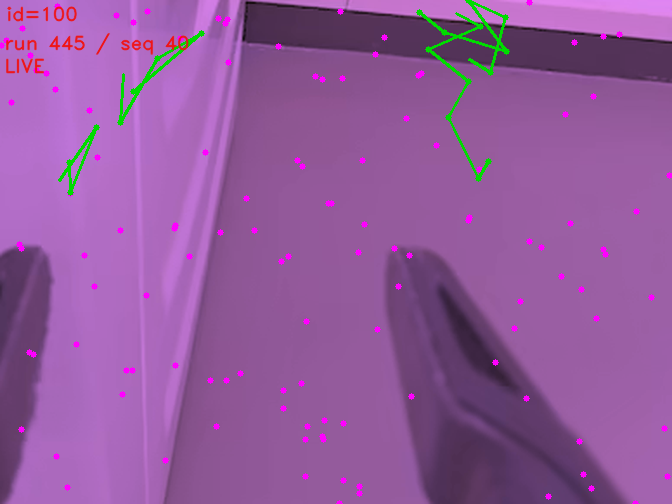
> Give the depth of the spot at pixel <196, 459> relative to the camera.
0.515 m
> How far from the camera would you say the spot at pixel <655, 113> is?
0.823 m
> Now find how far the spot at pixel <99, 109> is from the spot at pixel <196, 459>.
0.369 m
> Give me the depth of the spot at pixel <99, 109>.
0.183 m
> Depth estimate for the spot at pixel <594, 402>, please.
0.584 m
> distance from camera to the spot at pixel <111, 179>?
0.209 m
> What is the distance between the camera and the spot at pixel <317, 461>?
0.525 m
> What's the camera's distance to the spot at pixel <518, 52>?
0.836 m
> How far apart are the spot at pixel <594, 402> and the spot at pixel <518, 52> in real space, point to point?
0.381 m
